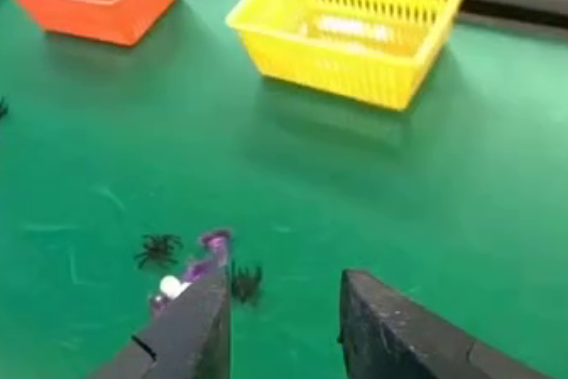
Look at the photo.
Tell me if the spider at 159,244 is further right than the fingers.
No
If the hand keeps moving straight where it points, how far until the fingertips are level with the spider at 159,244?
24.7cm
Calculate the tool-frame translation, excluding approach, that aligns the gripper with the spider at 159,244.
7.0cm to the left and 10.0cm down
